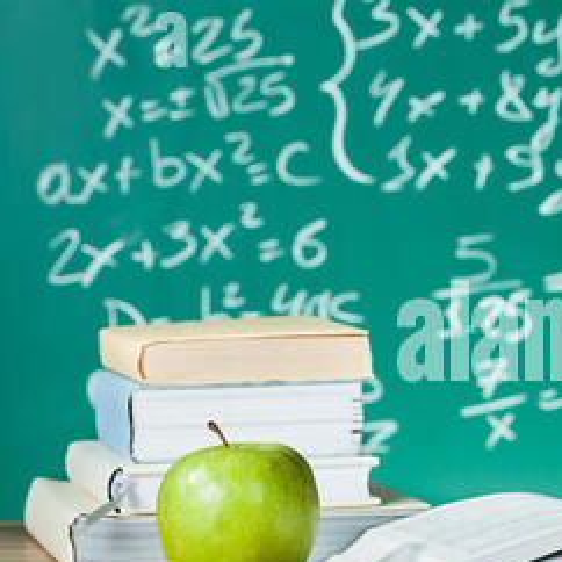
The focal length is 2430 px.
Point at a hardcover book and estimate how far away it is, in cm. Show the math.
Pixel: (238, 351)
Edge pixels: (101, 351), (368, 349)
Size in pixels = √((368 - 101)² + (351 - 349)²) = 267 px
Actual size ≈ 14.6 cm
Depth = focal length · actual size / size in pixels = 2430 · 14.6 / 267 = 132.9 cm
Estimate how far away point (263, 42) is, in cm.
155.1
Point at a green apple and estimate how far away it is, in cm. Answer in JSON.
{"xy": [238, 519], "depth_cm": 119.2}
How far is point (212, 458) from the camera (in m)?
1.20
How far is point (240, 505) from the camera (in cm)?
119.0
